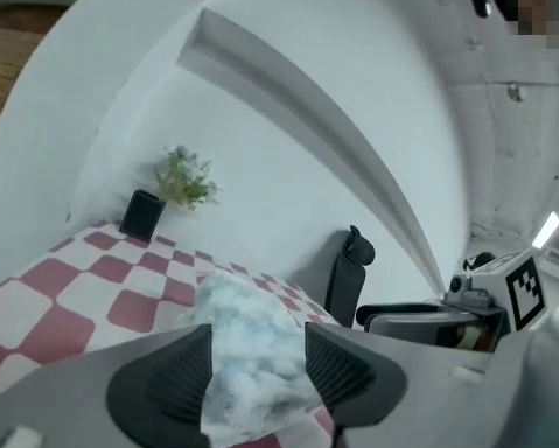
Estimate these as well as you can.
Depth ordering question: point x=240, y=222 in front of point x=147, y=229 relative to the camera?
no
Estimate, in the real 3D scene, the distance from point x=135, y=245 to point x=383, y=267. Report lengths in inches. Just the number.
62.5
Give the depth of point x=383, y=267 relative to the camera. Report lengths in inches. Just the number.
52.4
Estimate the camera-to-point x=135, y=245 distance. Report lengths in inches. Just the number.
14.3
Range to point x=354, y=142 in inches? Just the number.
31.2
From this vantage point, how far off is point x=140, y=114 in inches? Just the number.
17.6
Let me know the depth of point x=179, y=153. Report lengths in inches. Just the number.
19.0
